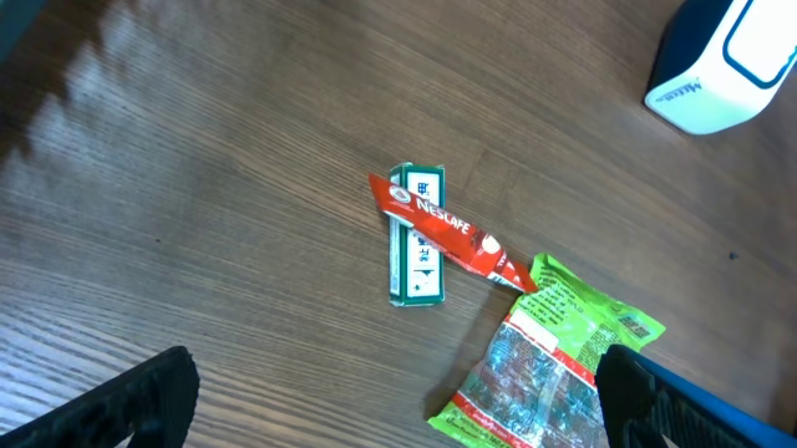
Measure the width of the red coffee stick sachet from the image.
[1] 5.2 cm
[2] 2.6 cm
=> 2
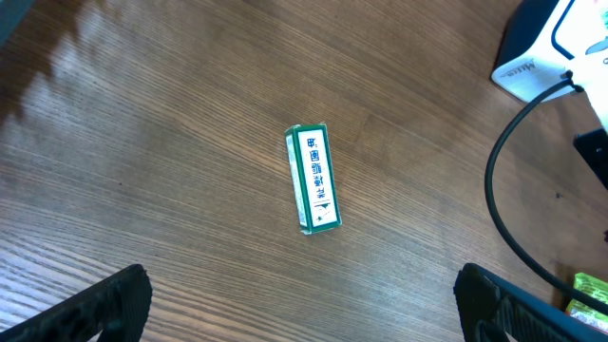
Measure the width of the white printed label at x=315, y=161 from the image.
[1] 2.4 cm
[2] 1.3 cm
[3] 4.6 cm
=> 1
